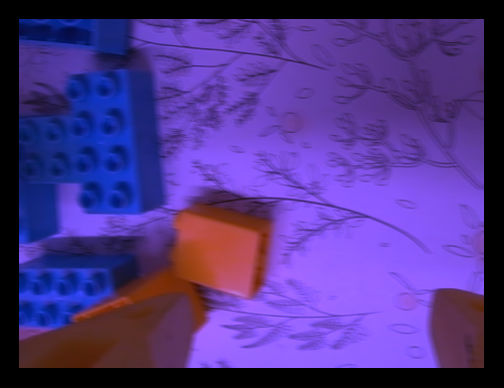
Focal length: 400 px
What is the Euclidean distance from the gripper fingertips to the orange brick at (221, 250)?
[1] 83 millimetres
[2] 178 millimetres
1
